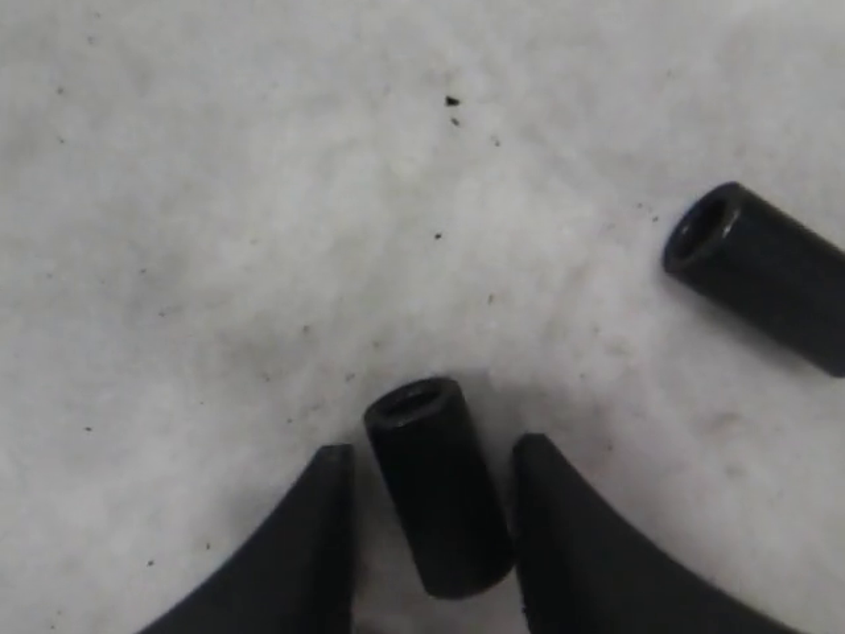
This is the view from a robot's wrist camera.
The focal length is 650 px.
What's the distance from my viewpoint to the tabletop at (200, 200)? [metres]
Approximately 0.116 m.
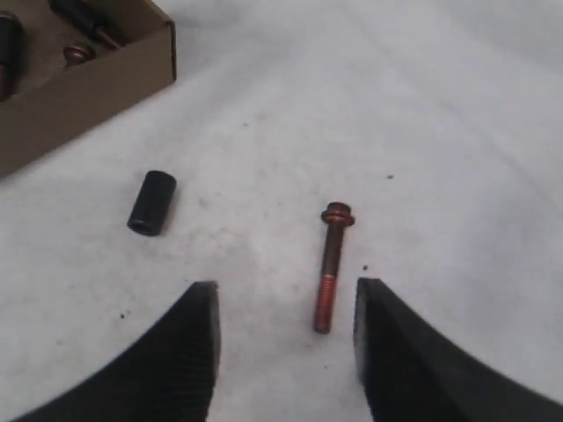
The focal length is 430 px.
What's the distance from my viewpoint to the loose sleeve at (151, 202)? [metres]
Approximately 0.236 m.
